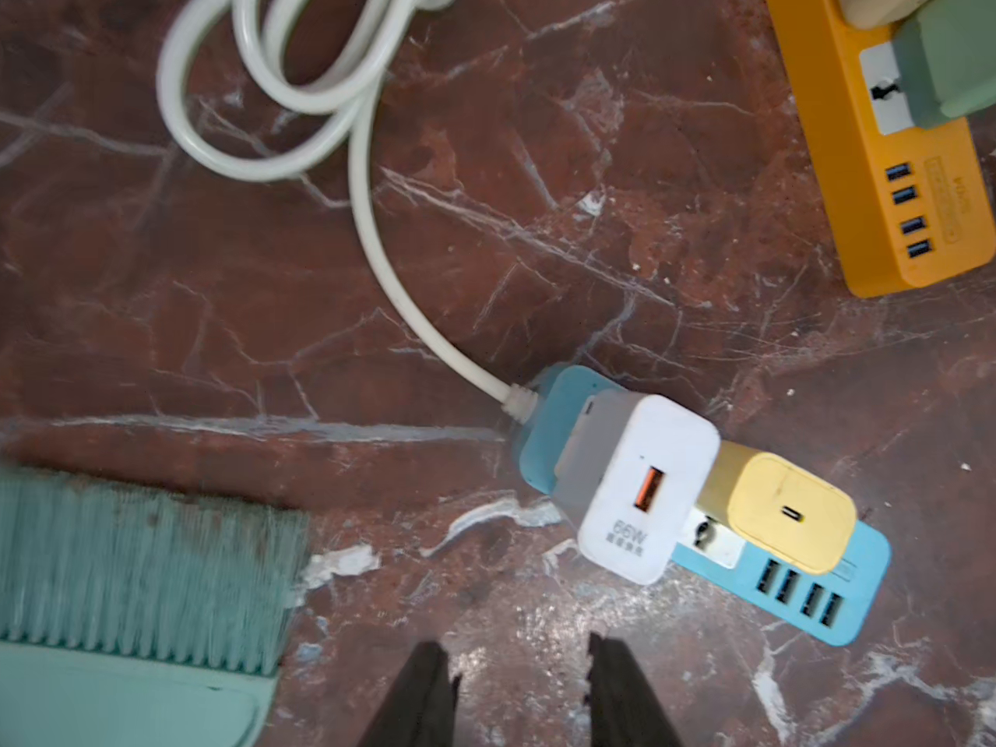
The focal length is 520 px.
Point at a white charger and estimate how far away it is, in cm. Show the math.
Pixel: (639, 453)
Endpoints: (591, 560), (664, 397)
Apparent size = √((664 − 591)² + (560 − 397)²) = 179 px
Physical size ≈ 5.0 cm
Depth = focal length × physical size ÷ apparent size = 520 × 5.0 ÷ 179 = 14.5 cm
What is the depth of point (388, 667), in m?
0.226
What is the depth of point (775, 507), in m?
0.169
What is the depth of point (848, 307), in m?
0.248
